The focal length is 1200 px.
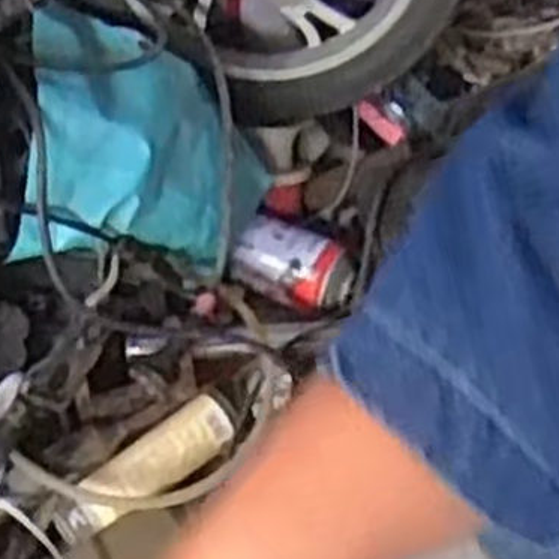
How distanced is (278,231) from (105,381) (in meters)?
0.207

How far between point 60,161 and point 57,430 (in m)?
0.202

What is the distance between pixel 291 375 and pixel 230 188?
0.156m

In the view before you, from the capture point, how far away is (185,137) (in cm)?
92.9

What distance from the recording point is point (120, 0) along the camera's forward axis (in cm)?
101.4

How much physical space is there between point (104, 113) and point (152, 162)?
51 mm

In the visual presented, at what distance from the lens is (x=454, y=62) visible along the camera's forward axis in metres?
1.159

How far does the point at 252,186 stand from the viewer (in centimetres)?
102.6

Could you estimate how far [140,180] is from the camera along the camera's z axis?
88.8cm

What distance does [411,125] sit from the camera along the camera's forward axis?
113.4 cm

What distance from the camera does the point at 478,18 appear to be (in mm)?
1174

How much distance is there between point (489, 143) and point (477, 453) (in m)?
0.096

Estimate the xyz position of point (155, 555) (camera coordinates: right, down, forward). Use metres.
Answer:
(-0.092, 0.202, 0.897)

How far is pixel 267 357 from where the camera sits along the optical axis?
0.955m

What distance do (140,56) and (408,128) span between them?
297 mm

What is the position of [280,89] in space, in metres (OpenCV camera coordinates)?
(0.001, -0.170, 1.068)

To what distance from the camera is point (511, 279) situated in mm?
357

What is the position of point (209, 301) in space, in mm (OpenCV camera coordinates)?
(-54, 17, 924)
